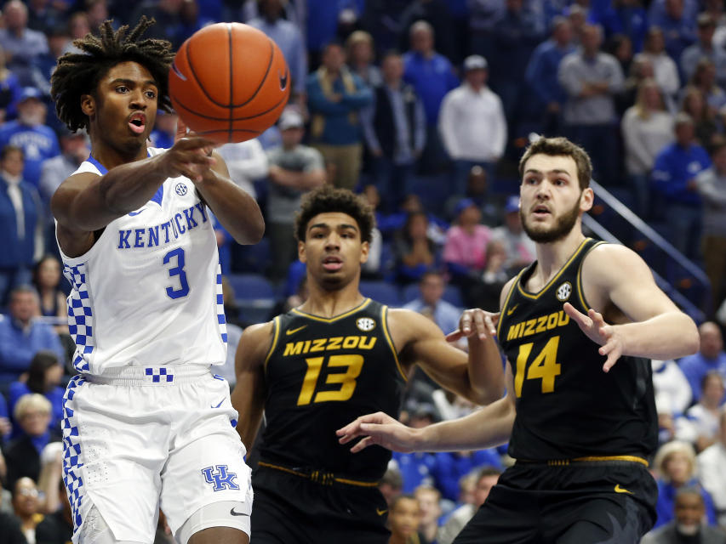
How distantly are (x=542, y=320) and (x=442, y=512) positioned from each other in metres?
5.12

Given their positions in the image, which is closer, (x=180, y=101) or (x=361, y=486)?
(x=180, y=101)

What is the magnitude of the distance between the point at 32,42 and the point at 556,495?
34.7 feet

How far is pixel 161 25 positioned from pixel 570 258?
9.83 meters

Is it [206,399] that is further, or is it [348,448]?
[348,448]

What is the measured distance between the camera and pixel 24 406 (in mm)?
9682

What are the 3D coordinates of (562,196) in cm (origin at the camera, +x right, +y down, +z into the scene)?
(94, -36, 557)

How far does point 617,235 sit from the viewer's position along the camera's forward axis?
14.6 meters

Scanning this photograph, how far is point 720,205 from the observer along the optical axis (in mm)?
14819

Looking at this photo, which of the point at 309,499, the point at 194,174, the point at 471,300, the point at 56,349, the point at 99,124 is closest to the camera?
the point at 194,174

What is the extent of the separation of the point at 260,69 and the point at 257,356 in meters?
2.04

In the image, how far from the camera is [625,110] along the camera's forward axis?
1617 centimetres

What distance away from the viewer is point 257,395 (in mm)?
6216

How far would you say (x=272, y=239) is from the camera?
42.8 ft

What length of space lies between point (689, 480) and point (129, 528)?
24.5 ft

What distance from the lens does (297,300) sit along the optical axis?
1144 centimetres

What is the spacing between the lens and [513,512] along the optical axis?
5416mm

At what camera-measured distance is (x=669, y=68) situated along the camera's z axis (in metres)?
16.6

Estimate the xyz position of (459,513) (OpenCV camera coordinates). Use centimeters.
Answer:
(76, 192, 932)

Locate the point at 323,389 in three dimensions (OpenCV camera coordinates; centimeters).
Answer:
(-20, 61, 604)

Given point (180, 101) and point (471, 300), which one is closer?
point (180, 101)

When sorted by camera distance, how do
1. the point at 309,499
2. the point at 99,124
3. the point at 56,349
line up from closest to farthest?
the point at 99,124, the point at 309,499, the point at 56,349

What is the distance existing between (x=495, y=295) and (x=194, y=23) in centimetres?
516
